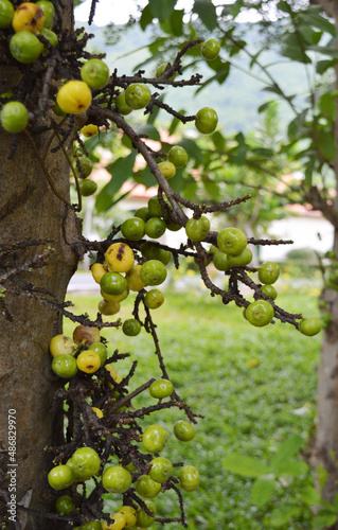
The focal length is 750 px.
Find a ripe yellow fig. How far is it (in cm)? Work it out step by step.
Location: (74, 96)
Edge pixels: (60, 107), (88, 87)
Size in pixels = √((88 − 60)² + (107 − 87)²) = 34 px
True size ≈ 2.8 cm
Depth = focal length × true size / size in pixels = 750 × 2.8 / 34 = 61.8 cm
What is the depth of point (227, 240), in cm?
67.1
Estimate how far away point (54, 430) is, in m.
0.775
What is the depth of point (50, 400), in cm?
76.1
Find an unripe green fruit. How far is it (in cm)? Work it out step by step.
Location: (25, 47)
Edge pixels: (12, 37), (38, 56)
Size in pixels = √((38 − 12)² + (56 − 37)²) = 32 px
True size ≈ 2.7 cm
Depth = focal length × true size / size in pixels = 750 × 2.7 / 32 = 63.3 cm
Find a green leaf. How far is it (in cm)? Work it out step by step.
Location: (116, 181)
Edge pixels: (98, 212), (132, 152)
Size in pixels = √((132 − 98)² + (212 − 152)²) = 69 px
True size ≈ 8.8 cm
Depth = focal length × true size / size in pixels = 750 × 8.8 / 69 = 95.7 cm
